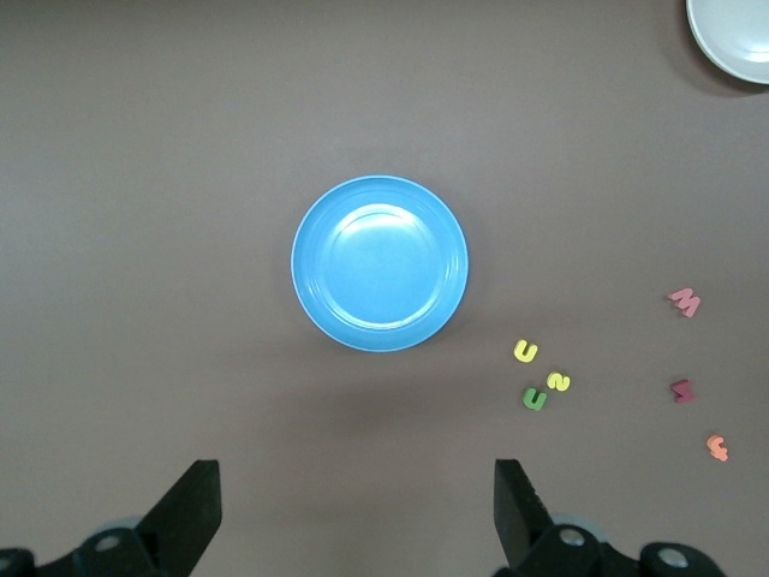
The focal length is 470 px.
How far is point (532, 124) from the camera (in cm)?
52.5
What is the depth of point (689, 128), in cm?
52.4
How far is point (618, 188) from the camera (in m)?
0.533
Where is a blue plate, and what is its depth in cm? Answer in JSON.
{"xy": [380, 249], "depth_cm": 53.8}
